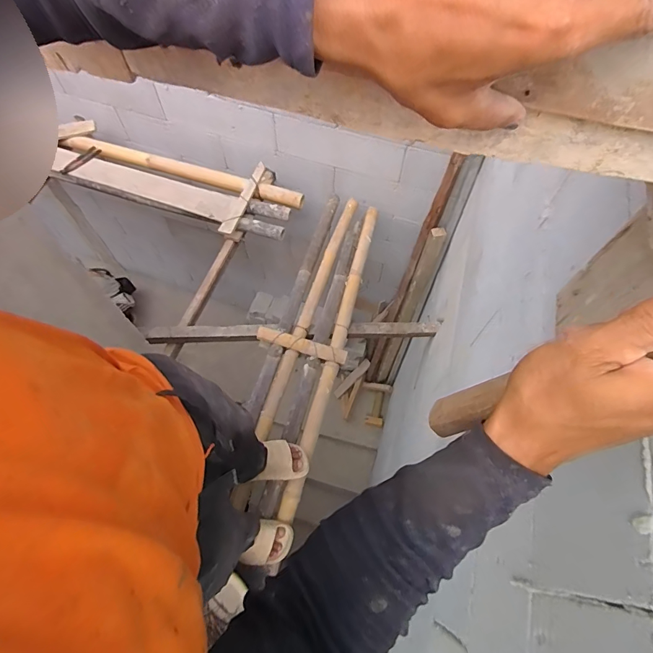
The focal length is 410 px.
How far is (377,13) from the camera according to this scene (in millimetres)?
180

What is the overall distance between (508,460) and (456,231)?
1.86m

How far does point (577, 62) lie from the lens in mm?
228

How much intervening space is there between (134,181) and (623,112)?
2292 mm

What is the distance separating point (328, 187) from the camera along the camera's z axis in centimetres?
210.4

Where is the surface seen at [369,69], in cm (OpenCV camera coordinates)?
(2.1, -12.7, 20.1)

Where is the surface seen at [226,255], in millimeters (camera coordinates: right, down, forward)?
(-495, -351, 2014)

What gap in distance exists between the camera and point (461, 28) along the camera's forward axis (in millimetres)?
179

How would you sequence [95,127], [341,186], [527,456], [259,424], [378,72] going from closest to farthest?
[378,72] → [527,456] → [259,424] → [341,186] → [95,127]

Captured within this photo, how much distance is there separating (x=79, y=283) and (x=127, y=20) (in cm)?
83.3

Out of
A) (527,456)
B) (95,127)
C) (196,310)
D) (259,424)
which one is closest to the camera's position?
(527,456)

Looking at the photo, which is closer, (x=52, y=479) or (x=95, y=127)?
(x=52, y=479)

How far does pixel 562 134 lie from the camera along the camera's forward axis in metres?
0.28

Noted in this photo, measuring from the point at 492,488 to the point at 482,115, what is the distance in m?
0.23

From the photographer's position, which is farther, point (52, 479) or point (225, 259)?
point (225, 259)

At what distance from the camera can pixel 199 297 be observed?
6.013 ft

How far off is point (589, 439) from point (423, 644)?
0.80 meters

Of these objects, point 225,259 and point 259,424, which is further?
point 225,259

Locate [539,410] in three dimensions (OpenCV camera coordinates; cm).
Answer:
(12.6, 5.0, 24.1)

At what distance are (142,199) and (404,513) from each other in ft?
7.12

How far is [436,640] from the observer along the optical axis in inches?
29.41

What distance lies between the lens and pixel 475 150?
0.982ft

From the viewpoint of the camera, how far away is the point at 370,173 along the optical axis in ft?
6.38
